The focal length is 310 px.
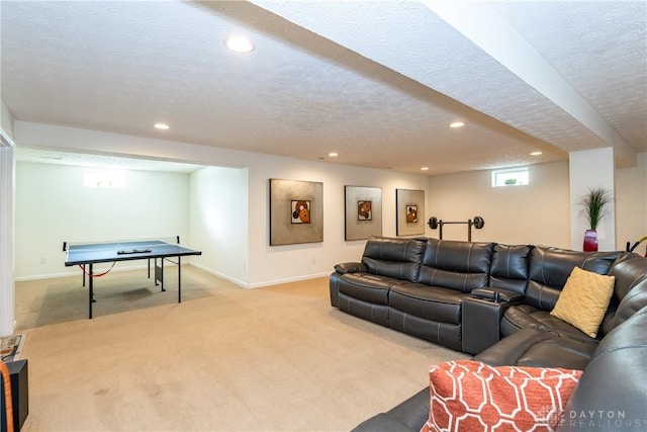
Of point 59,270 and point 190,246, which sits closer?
point 59,270

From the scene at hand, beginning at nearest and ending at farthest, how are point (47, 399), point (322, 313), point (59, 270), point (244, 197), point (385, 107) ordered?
point (47, 399) < point (385, 107) < point (322, 313) < point (244, 197) < point (59, 270)

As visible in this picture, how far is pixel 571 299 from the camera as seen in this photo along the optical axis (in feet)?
7.72

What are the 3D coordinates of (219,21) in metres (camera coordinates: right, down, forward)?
(-0.59, -1.11, 1.75)

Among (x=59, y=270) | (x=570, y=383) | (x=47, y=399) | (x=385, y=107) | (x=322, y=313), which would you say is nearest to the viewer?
(x=570, y=383)

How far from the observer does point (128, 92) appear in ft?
9.04

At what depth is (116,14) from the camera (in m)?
1.67

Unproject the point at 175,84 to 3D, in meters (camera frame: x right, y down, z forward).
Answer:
(-1.25, -1.11, 2.59)

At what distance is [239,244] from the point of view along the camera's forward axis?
18.7ft

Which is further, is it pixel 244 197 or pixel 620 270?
pixel 244 197

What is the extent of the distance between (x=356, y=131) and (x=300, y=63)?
1940mm

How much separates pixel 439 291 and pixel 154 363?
2771 millimetres

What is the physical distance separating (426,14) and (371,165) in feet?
18.8

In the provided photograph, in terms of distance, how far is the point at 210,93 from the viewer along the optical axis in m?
2.80

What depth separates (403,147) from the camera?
5.08 metres

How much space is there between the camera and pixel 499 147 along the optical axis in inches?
202

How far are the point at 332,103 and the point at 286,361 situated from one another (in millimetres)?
2469

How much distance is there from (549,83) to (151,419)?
3.66 metres

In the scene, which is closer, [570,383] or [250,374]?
[570,383]

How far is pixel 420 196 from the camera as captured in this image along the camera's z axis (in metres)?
8.66

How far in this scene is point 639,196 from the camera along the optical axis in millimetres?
5730

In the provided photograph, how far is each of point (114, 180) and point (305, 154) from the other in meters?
4.84

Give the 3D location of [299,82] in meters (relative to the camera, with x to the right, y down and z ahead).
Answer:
(-0.20, -1.12, 2.58)
